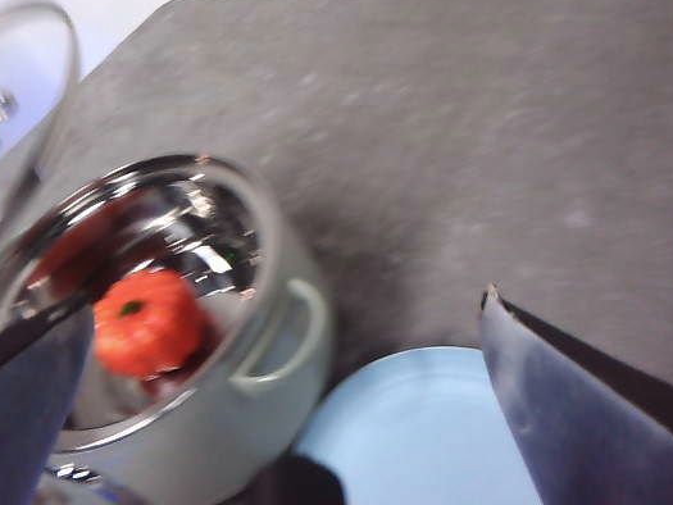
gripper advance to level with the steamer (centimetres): 16.9
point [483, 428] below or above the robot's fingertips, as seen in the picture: below
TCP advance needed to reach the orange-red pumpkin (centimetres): 22.4
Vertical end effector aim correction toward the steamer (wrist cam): down
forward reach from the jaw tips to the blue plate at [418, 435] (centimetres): 18.8
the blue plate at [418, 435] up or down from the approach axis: down
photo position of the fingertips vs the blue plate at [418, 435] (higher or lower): higher
